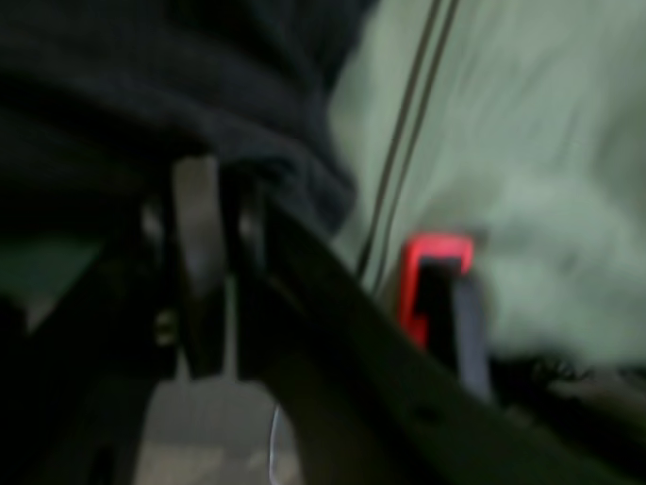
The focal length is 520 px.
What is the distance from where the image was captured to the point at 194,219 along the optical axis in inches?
3.74

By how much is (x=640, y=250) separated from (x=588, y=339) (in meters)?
0.047

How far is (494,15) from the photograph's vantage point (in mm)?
228

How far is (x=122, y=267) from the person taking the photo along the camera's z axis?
0.081 meters

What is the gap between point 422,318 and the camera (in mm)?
232

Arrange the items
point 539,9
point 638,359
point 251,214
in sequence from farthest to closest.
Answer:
1. point 638,359
2. point 539,9
3. point 251,214

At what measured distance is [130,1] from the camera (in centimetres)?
16.2

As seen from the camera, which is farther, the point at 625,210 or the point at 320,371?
the point at 625,210

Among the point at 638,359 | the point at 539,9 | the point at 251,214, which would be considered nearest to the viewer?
the point at 251,214

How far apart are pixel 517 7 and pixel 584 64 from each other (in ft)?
0.133

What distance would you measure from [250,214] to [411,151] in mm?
143

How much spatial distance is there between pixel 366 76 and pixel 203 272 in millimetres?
145

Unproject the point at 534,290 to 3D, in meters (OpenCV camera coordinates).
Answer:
(0.093, 0.021, 0.258)

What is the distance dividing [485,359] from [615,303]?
0.093 meters

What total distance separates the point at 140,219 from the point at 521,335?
0.709ft

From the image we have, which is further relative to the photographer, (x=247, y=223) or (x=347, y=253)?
(x=347, y=253)

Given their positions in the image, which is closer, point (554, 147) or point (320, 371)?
point (320, 371)

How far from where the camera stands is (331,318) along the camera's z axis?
0.074m

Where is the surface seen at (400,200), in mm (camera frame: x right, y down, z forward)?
(31, -18, 229)

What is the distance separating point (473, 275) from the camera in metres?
0.247

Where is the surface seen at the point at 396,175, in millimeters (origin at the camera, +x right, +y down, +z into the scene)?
(29, -28, 226)

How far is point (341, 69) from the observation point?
0.689 feet

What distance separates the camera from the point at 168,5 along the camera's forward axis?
0.165 metres
